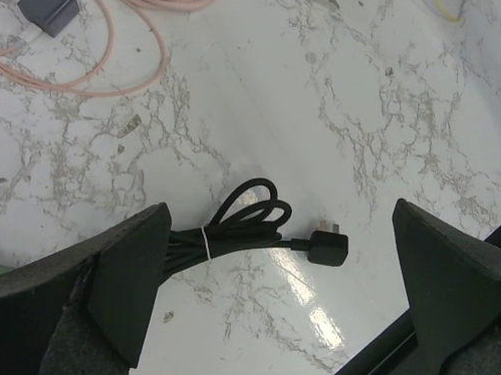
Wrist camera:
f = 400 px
If tape were laid horizontally from the left edge of the picture, which would it reach only using more tape, the black plug or the dark grey adapter?
the black plug
Rotating the picture 90 degrees counterclockwise, which would sit farther left, the dark grey adapter or the black plug?
the dark grey adapter
In a horizontally flipped copy of this photo, which side would the dark grey adapter be on compared with the black plug, right or left?
right
